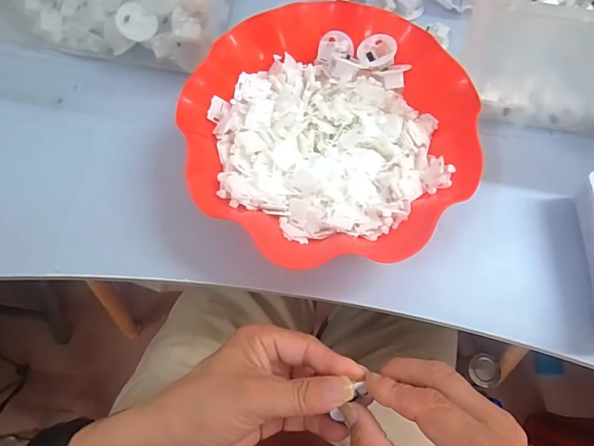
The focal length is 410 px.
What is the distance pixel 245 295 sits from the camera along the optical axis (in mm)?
456

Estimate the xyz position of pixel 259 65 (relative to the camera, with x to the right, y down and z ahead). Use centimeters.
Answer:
(-3.1, -13.5, 36.0)

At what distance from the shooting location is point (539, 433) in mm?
828

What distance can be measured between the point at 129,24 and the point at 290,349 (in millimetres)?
305

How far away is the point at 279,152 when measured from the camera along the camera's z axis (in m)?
0.32

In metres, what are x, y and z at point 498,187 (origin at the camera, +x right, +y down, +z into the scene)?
(0.179, -0.031, 0.350)

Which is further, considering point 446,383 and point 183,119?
point 183,119

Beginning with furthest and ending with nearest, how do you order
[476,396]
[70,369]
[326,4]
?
[70,369], [326,4], [476,396]

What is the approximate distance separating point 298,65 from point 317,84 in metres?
0.03

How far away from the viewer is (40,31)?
0.40m

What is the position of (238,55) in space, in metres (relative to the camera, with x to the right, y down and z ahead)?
(-0.047, -0.139, 0.350)

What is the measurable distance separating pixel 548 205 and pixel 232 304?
0.33 m

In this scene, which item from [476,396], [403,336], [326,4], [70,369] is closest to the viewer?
[476,396]

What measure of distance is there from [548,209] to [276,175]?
235 millimetres

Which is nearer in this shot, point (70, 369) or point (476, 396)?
point (476, 396)

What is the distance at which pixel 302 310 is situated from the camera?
49.6cm

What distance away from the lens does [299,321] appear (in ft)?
1.59

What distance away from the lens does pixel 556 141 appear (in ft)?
1.21

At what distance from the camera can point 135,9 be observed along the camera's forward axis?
37.0 centimetres

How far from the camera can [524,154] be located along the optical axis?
365mm

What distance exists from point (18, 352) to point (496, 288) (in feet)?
3.39

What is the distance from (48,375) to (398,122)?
99.1cm

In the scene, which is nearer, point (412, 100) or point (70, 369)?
point (412, 100)
